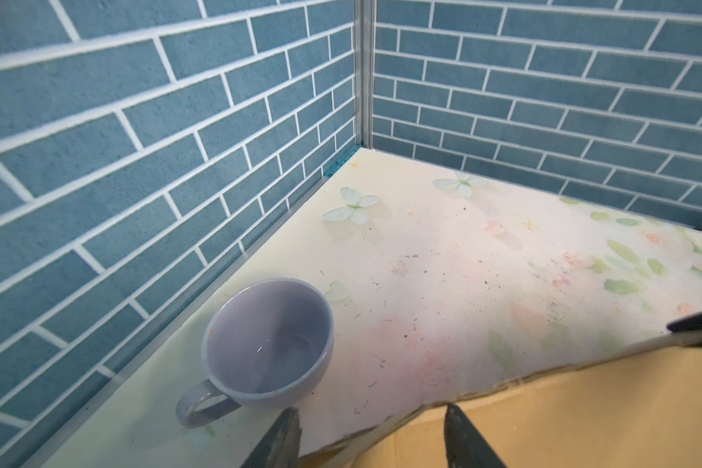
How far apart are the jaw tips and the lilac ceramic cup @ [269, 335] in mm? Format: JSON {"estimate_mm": 252}
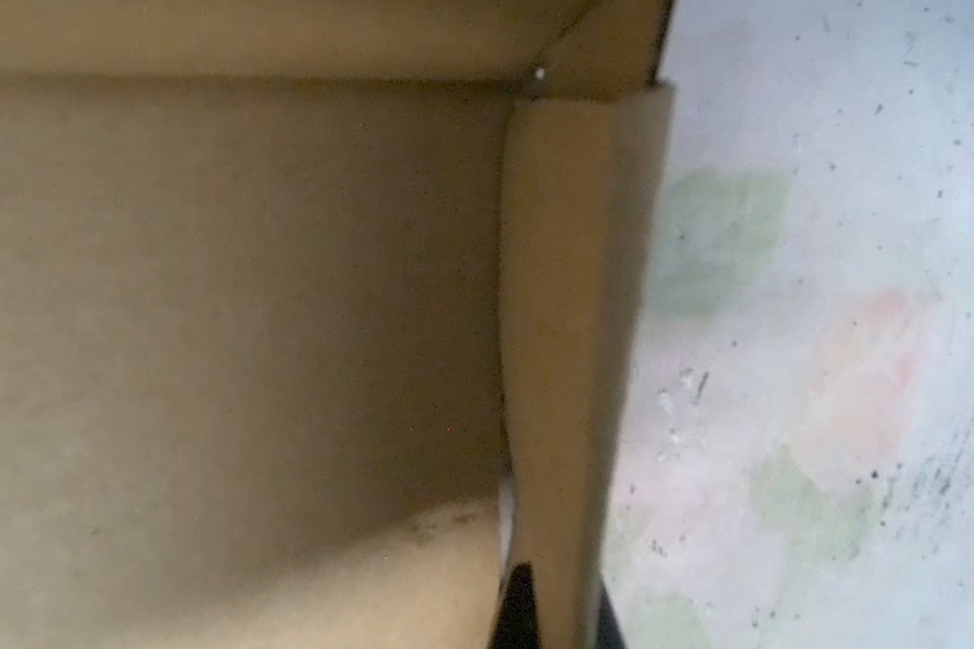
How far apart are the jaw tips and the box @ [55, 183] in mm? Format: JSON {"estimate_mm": 85}
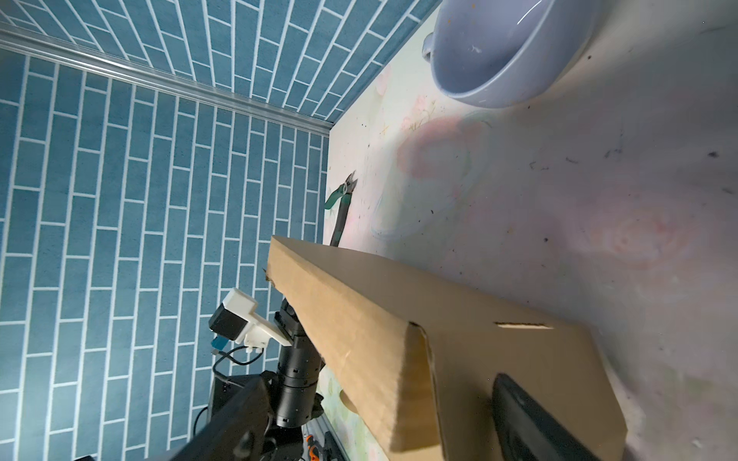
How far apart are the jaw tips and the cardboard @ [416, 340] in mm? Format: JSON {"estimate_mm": 23}
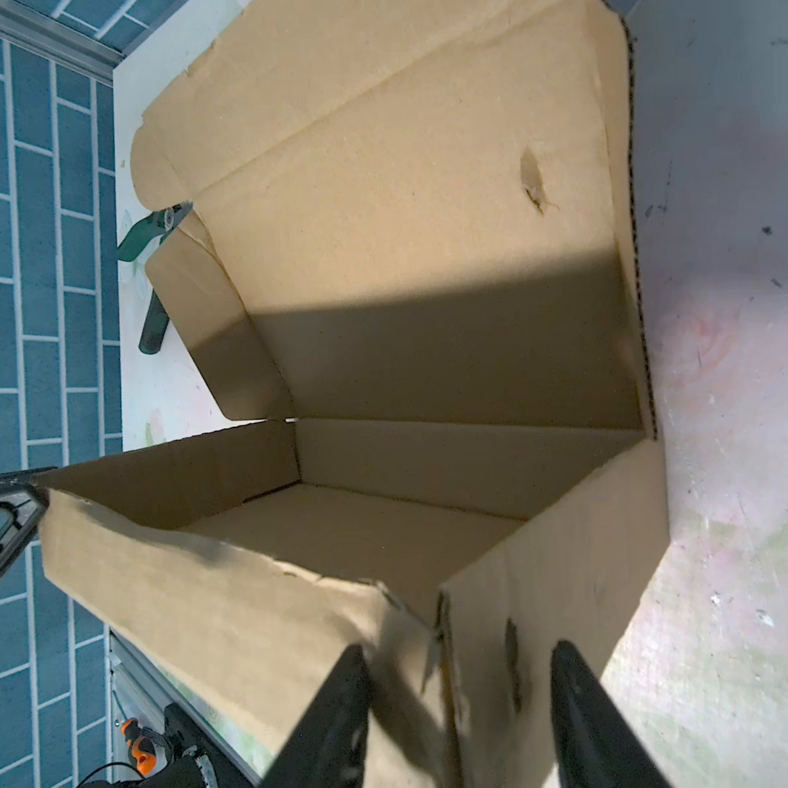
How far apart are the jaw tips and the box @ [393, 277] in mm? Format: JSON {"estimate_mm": 170}
